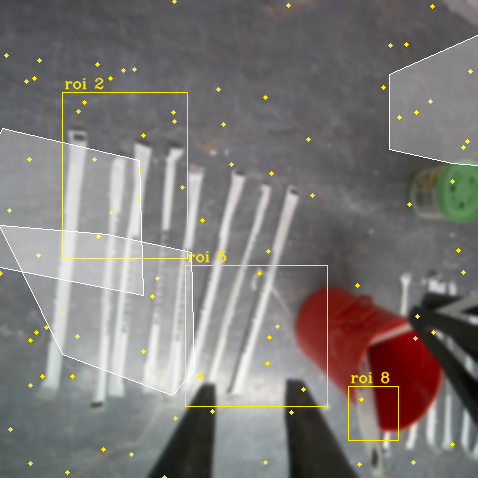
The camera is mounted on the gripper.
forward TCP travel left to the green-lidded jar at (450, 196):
0.251 m
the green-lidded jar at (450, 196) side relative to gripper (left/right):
right
